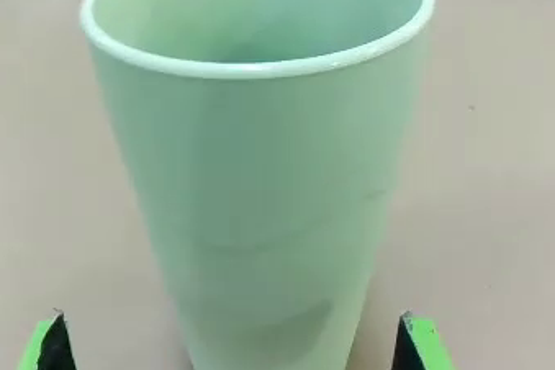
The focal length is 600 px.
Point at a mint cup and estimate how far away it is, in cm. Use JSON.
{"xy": [249, 228], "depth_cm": 13.9}
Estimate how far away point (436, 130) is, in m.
0.353
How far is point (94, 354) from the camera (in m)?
0.246
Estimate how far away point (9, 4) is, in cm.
56.0
